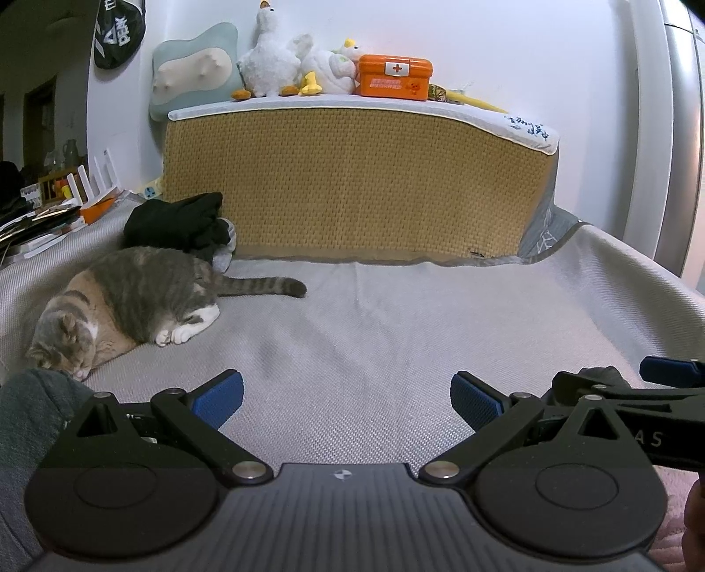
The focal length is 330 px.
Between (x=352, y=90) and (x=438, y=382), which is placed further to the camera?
(x=352, y=90)

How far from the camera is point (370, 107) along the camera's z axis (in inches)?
29.25

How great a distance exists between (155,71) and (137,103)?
11.3 centimetres

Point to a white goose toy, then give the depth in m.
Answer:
(266, 66), 0.736 m

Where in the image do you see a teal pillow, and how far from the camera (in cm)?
[193, 74], 70.6 cm

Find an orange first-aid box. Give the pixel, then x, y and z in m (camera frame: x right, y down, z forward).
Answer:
[394, 74], at (0.114, -0.576, 0.714)

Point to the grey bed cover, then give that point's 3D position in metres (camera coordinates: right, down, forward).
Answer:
[396, 334], at (0.081, 0.061, 0.574)

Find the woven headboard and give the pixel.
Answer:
[352,185]

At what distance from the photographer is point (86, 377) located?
0.392 meters

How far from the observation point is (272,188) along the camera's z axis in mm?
807

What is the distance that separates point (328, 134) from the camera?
766mm

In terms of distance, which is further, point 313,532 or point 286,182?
point 286,182

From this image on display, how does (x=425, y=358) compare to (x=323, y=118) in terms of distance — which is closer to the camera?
(x=425, y=358)

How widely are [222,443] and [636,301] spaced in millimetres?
819

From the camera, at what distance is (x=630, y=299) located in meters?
0.559

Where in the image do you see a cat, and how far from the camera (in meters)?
(131,303), 0.469 meters

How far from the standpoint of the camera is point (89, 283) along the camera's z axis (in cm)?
43.8

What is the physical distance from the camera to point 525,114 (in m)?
0.880

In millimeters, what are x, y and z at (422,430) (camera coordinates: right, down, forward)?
(90, 163, 386)

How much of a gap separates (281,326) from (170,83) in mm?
783

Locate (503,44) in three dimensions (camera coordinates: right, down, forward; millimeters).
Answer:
(498, -826, 765)

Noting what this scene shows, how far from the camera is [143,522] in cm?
3.8

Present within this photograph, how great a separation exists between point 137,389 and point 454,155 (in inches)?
33.98
